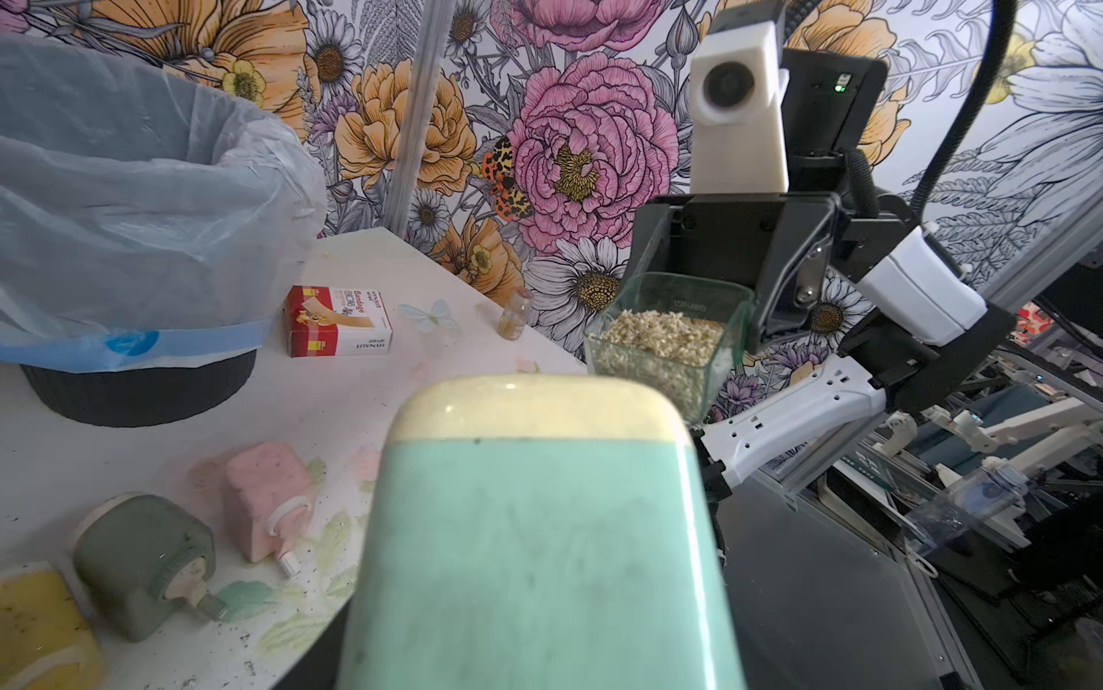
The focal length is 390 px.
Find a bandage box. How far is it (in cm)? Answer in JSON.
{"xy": [335, 319], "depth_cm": 56.3}
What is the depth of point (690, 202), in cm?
22.1
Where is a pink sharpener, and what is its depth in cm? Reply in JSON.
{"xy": [270, 485], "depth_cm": 33.4}
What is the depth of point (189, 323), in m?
0.349
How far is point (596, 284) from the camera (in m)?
0.817
